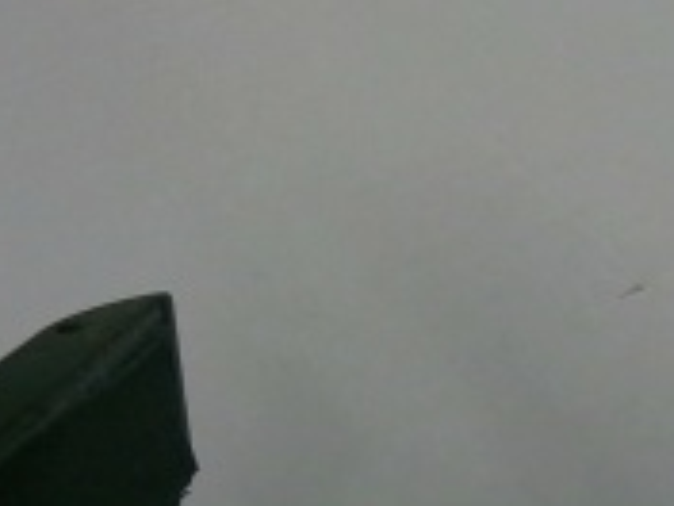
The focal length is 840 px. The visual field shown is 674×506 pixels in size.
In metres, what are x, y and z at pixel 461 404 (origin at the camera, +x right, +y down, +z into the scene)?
(0.023, 0.028, 0.150)

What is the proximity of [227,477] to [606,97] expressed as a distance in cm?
12.1

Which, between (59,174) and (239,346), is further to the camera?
(59,174)

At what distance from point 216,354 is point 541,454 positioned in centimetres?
6.2

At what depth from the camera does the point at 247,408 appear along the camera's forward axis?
6.06 inches

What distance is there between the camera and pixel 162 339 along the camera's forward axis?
0.287 ft

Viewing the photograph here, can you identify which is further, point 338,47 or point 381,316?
point 338,47

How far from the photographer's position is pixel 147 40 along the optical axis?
0.215m

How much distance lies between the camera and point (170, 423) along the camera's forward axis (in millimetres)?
89

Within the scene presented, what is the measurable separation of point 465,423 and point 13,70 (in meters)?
0.135

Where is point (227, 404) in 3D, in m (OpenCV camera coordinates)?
(-0.018, 0.027, 0.155)

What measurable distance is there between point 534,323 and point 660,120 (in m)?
0.066

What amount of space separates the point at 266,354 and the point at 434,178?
0.175 ft

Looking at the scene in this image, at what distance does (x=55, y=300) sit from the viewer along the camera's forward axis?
17.1cm

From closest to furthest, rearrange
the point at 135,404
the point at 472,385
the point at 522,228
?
the point at 135,404 → the point at 472,385 → the point at 522,228

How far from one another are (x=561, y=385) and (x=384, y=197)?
5.6 centimetres

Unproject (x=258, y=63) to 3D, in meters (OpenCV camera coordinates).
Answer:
(-0.017, -0.045, 0.207)

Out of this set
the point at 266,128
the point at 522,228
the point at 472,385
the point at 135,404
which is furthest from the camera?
the point at 266,128

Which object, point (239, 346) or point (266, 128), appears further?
point (266, 128)

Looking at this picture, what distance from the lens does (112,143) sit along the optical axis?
0.639ft

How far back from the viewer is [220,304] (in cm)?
16.8

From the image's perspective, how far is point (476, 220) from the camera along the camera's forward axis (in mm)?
174

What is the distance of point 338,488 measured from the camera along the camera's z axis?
5.65 inches
